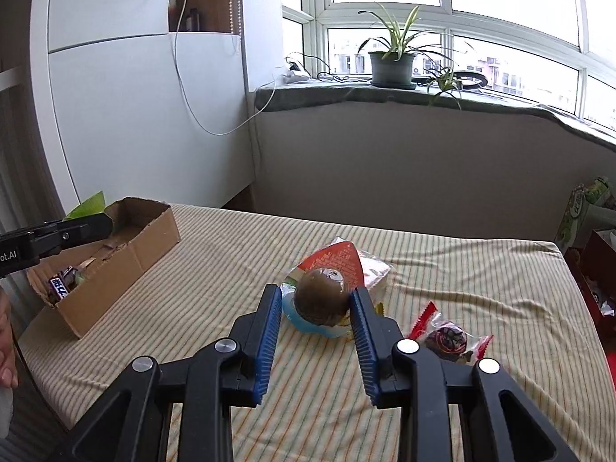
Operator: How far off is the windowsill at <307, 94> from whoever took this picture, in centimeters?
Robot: Depth: 76.0 cm.
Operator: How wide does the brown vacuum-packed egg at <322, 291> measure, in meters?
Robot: 0.024 m, roughly.
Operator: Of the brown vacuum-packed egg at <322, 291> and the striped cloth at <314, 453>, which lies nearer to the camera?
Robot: The brown vacuum-packed egg is in front.
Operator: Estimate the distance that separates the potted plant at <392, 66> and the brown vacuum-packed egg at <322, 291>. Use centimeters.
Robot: It comes to 80.1 cm.
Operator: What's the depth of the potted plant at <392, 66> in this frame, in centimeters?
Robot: Its depth is about 70.2 cm.
